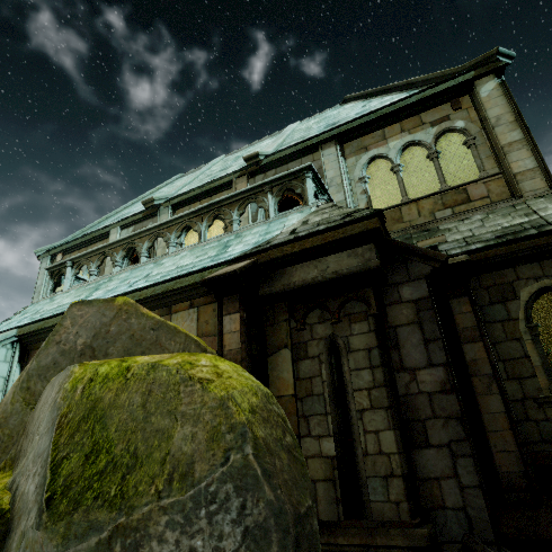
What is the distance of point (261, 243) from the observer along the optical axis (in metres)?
6.78

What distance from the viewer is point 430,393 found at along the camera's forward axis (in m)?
5.10

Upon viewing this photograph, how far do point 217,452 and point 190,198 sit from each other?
1207 cm

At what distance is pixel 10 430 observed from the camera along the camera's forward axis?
12.6ft

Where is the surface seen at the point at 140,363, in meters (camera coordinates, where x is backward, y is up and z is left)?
(-2.94, -0.71, 1.11)

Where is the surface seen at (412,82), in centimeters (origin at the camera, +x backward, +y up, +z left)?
(-1222, 655, -463)

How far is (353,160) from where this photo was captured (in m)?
10.7

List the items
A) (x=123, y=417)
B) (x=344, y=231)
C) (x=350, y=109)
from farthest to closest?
1. (x=350, y=109)
2. (x=344, y=231)
3. (x=123, y=417)

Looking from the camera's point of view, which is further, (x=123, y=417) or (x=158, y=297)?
(x=158, y=297)

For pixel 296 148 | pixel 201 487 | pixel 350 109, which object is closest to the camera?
pixel 201 487

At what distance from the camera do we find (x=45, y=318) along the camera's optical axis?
28.2 feet

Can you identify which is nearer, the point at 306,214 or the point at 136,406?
the point at 136,406

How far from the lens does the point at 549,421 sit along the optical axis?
5.77 metres

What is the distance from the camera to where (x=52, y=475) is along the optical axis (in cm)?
217

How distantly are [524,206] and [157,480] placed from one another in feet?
28.3

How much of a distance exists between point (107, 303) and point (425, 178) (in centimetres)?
1586

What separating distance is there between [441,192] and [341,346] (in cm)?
567

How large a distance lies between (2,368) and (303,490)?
9.30m

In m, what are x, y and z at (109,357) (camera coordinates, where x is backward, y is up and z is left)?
(-4.45, -1.01, 2.05)

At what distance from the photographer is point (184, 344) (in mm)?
4832

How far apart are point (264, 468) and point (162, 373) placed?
1111mm

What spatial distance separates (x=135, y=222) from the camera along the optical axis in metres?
14.3

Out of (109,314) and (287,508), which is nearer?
(287,508)
